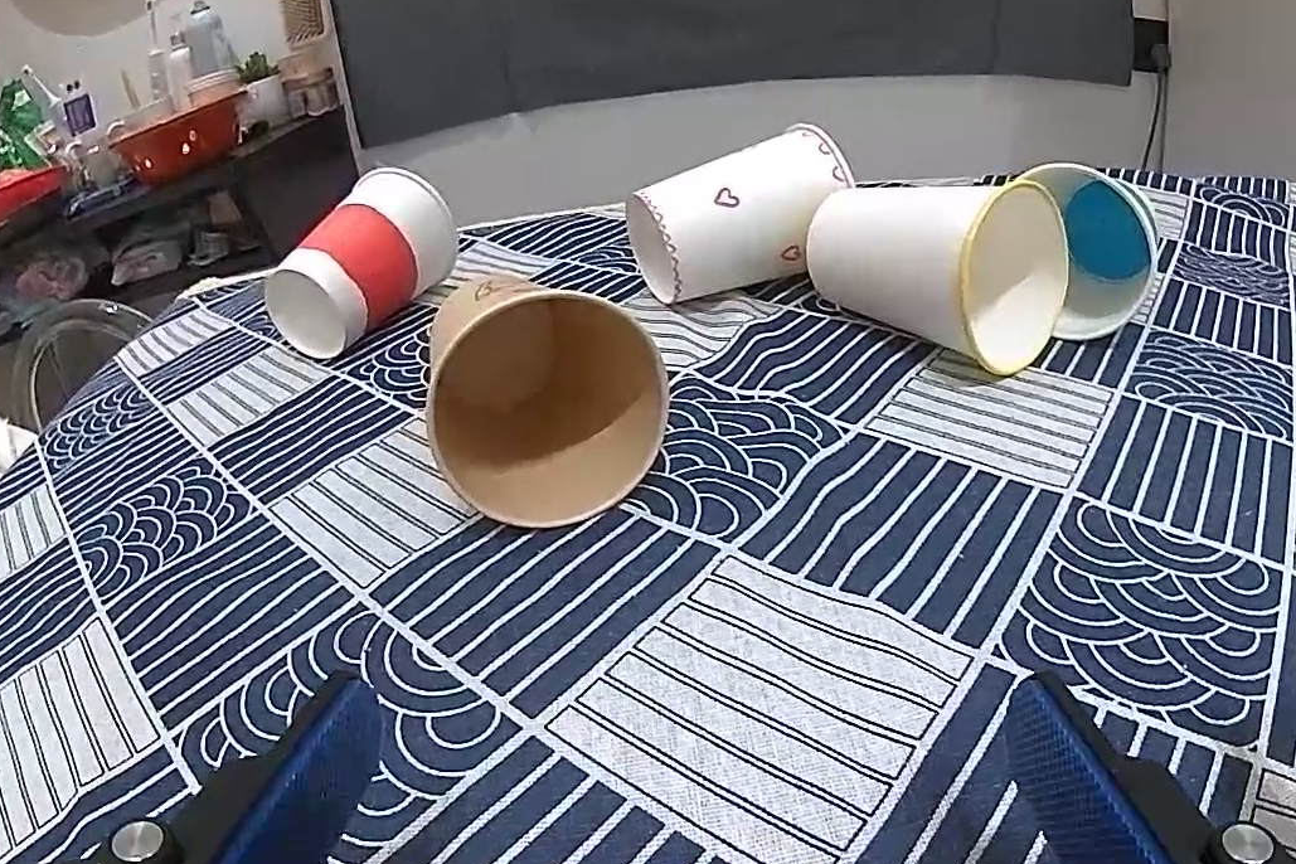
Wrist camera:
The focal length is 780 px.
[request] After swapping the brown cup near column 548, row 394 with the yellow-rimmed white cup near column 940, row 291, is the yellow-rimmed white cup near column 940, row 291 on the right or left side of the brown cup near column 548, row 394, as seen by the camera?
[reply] left
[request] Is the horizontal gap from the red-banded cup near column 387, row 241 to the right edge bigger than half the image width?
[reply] yes
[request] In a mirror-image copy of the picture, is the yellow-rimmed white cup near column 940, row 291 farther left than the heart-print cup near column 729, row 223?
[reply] yes
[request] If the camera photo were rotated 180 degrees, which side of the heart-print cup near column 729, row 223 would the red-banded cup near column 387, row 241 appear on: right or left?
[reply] right
